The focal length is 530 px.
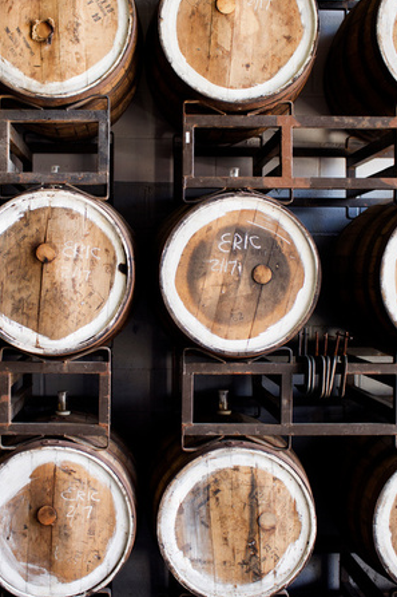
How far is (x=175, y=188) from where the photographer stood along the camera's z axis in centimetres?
361

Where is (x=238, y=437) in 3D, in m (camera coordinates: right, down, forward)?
(0.22, 0.79, 3.02)

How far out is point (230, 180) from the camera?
285 centimetres

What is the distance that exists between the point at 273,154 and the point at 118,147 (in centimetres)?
114

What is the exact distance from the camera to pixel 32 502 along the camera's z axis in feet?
8.83

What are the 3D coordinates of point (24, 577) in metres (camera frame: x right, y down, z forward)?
(-0.91, 1.46, 2.70)

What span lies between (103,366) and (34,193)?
0.96 meters

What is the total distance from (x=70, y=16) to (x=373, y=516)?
120 inches

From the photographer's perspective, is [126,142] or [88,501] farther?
[126,142]

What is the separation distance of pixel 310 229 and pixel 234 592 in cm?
239

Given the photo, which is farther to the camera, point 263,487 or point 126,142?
point 126,142

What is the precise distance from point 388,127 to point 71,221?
1786mm

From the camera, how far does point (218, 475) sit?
2782 millimetres

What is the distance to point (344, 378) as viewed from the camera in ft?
9.69

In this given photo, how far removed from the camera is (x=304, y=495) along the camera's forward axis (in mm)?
2835

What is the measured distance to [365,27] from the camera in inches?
120

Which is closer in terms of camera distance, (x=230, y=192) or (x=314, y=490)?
(x=230, y=192)

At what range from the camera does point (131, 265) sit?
105 inches

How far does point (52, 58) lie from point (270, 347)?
185 cm

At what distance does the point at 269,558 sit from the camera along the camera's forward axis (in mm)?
2812

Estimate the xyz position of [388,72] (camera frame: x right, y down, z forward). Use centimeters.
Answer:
(101, -120, 291)
